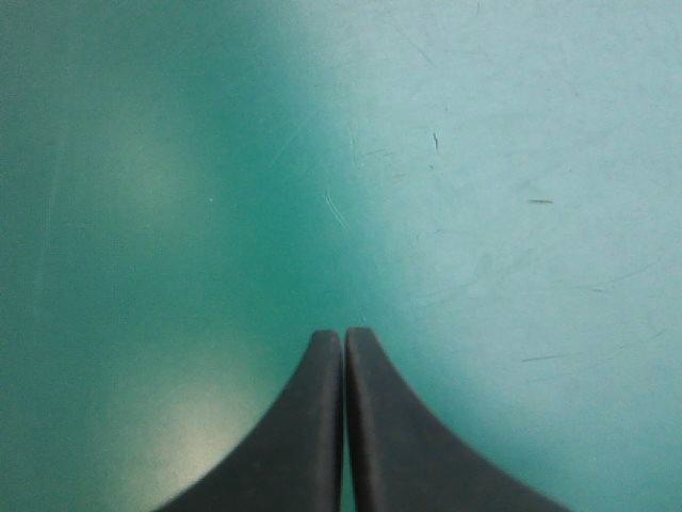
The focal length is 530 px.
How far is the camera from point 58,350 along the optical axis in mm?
245

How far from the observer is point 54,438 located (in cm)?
23.4

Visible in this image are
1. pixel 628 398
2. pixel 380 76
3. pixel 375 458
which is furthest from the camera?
pixel 380 76

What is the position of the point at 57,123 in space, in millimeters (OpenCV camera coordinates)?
(-146, -56, 278)

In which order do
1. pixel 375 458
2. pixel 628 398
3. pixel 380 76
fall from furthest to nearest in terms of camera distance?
pixel 380 76
pixel 628 398
pixel 375 458

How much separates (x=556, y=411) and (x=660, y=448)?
37mm

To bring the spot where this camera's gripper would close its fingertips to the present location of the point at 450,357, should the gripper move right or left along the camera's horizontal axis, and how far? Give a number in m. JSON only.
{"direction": "right", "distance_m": 0.045}

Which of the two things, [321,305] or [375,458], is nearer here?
[375,458]

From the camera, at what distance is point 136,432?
0.229 metres

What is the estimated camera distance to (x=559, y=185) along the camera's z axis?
228mm

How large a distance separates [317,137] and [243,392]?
0.121 meters

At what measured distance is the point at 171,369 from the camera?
0.234 metres

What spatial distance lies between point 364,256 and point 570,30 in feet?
0.463

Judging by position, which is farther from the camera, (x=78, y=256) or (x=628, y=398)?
(x=78, y=256)

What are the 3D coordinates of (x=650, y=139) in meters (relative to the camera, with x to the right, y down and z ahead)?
(0.133, -0.039, 0.227)

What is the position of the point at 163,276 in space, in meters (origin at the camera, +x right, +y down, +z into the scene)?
(-0.081, 0.022, 0.246)

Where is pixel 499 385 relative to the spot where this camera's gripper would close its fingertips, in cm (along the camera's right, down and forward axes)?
(6.3, 3.1, 9.1)

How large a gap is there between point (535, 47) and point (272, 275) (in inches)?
6.32

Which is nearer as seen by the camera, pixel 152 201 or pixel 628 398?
pixel 628 398

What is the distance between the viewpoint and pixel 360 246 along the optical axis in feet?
0.770

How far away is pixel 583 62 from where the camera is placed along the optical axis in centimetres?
24.0

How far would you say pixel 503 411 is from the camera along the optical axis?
8.22 inches

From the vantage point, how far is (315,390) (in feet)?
0.292

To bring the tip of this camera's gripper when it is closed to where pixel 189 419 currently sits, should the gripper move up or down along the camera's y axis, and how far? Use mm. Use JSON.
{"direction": "down", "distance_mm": 50}

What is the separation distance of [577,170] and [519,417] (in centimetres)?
10.6

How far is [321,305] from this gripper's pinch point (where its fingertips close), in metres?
0.111

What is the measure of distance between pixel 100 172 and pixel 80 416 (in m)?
0.116
